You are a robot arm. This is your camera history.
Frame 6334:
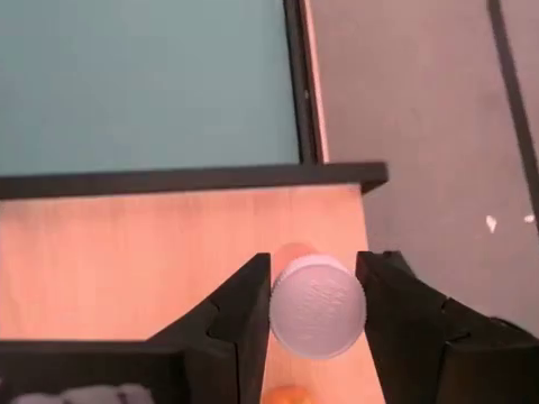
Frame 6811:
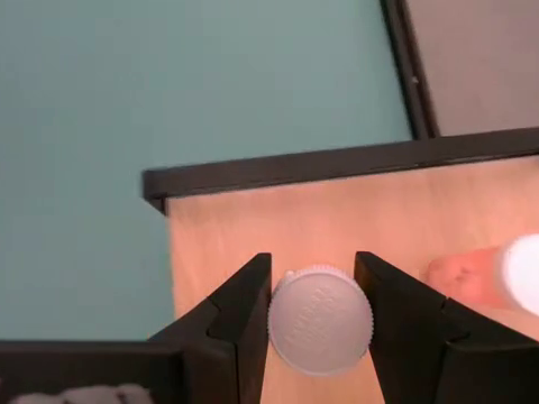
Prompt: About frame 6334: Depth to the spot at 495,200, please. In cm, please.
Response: 138.1

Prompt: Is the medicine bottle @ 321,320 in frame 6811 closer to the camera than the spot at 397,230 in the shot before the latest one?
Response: yep

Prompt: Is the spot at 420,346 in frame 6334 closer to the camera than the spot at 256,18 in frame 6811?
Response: yep

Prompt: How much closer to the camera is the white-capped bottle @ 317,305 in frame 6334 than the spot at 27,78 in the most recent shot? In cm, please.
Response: 26.1

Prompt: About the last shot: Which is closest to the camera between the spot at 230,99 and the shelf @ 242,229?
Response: shelf @ 242,229

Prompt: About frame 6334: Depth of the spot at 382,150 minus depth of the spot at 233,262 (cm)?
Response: 115.6

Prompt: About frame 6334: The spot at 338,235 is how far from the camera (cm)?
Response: 20.9

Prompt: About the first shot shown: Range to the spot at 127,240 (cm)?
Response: 19.1

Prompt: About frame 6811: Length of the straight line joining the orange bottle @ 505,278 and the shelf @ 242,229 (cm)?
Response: 10.8

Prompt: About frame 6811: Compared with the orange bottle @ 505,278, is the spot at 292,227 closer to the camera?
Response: nope

